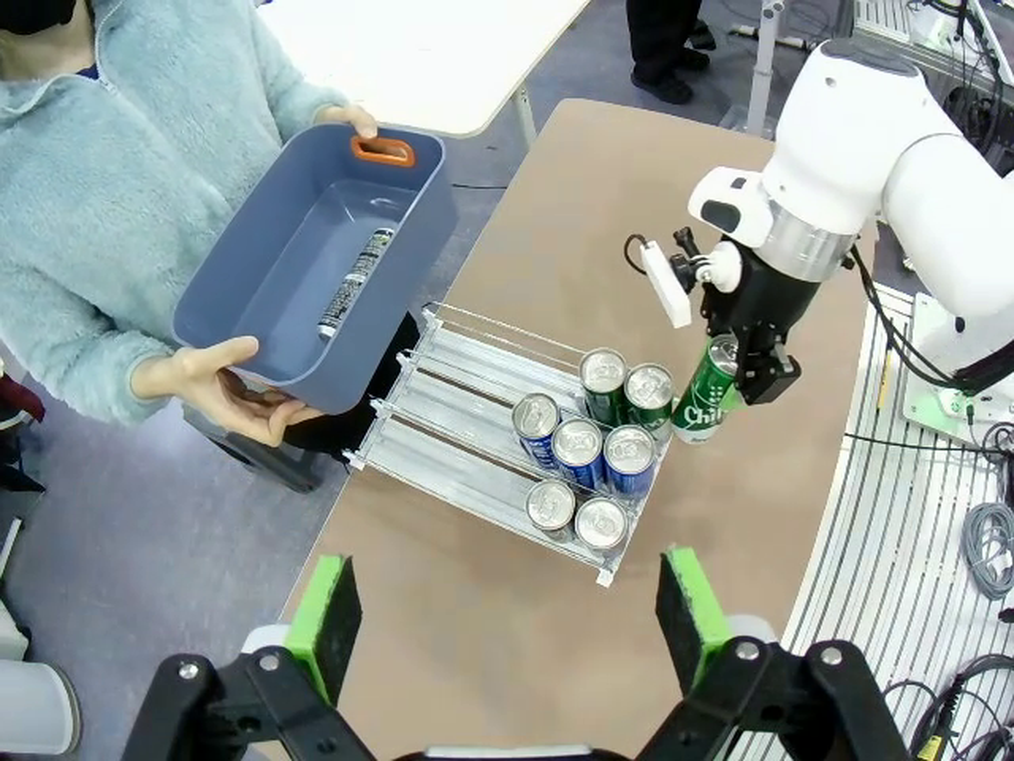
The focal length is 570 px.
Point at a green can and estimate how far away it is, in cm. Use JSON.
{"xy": [604, 365], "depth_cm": 59.8}
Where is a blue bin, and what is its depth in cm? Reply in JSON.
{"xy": [265, 284], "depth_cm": 60.9}
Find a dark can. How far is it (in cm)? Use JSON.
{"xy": [536, 413], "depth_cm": 59.3}
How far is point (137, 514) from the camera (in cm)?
181.6
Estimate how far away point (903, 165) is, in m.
0.283
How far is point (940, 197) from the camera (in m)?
0.268
